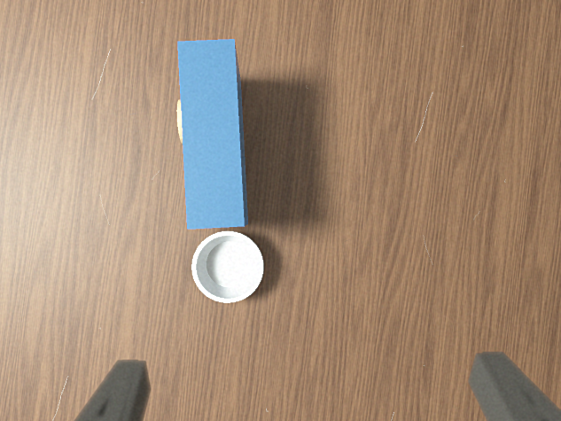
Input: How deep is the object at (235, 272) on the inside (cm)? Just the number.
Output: 2.5
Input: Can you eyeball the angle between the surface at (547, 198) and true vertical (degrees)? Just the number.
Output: 90
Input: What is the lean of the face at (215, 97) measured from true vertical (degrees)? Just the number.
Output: 90
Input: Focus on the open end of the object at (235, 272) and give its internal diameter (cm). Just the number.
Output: 6.0
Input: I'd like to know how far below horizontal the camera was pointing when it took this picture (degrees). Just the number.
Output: 88
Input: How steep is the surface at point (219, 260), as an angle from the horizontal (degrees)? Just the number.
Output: 0
